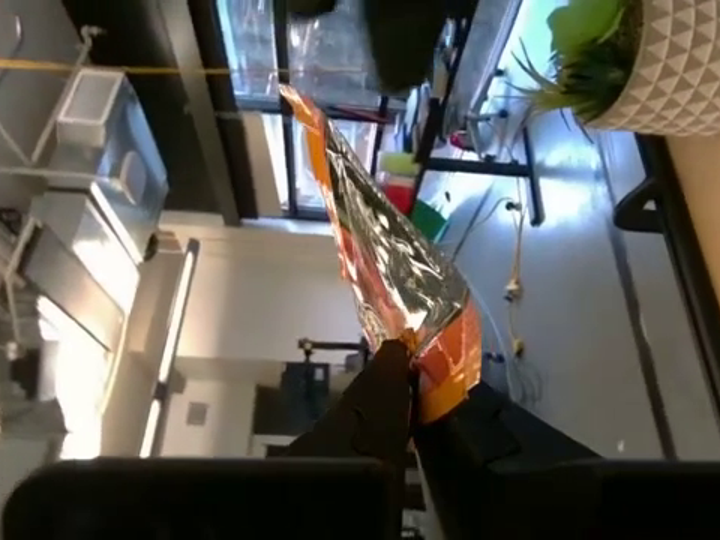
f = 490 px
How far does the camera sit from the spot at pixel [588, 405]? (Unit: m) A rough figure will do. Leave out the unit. 2.2
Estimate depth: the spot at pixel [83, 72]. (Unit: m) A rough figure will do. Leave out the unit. 4.0
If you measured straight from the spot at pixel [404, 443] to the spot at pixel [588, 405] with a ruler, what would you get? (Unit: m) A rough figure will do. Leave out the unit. 2.4
